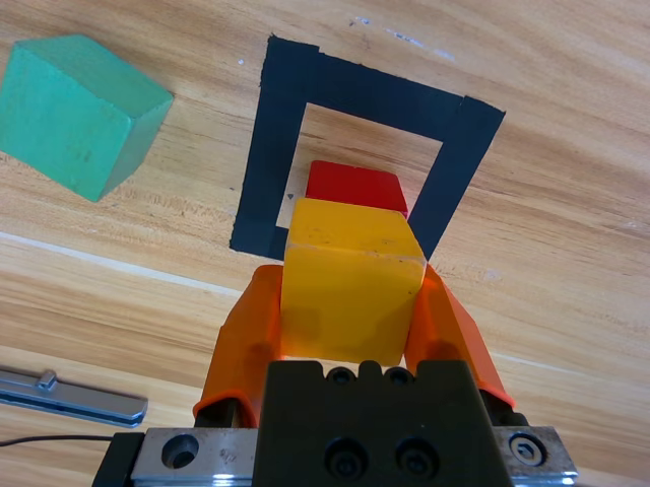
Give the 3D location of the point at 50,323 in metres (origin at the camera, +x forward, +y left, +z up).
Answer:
(0.243, 0.169, -0.044)

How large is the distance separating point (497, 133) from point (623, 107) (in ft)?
0.167

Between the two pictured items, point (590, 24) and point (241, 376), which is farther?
point (590, 24)

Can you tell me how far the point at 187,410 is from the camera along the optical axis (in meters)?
0.283

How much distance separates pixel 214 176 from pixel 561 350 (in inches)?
8.82

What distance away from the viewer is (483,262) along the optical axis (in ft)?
0.683

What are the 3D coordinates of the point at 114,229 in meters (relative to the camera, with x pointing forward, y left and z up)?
(0.205, 0.109, 0.012)

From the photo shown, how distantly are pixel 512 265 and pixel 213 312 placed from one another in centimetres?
16.8

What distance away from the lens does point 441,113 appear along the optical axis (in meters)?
0.169

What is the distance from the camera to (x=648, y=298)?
0.217 metres

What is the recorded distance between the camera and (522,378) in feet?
0.836

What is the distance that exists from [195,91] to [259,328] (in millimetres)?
113

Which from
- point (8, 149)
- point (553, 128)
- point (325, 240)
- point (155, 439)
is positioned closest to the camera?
point (155, 439)

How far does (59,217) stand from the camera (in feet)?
0.665

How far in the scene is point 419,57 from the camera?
158 millimetres

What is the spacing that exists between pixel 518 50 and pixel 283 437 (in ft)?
0.538

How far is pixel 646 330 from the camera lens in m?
0.229

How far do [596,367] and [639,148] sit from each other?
14.3cm

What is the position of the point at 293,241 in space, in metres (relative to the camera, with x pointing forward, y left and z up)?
(0.116, 0.009, 0.003)

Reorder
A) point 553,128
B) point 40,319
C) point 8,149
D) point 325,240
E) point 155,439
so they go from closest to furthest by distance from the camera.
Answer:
point 155,439
point 325,240
point 8,149
point 553,128
point 40,319

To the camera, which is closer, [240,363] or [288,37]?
[240,363]

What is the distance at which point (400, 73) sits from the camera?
0.161 meters
